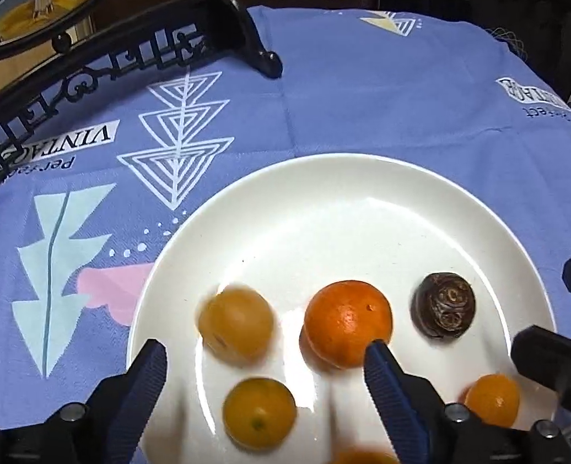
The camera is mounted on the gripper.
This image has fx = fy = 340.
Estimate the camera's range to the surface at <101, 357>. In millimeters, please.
About 182 millimeters.
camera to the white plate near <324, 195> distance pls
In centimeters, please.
About 22.6 centimeters.
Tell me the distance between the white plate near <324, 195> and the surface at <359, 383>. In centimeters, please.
About 12.2 centimeters.
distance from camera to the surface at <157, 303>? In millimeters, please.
About 172 millimeters.
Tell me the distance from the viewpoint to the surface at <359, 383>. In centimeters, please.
About 17.3 centimeters.
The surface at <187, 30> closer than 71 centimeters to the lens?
Yep.
